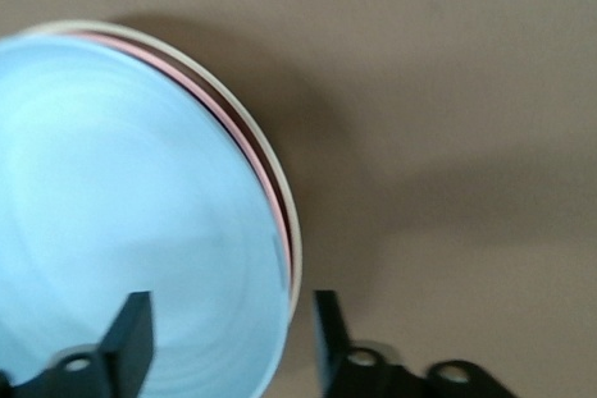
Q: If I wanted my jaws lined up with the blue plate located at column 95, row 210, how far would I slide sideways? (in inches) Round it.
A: left: 3
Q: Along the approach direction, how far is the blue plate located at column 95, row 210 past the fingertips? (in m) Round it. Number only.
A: 0.08
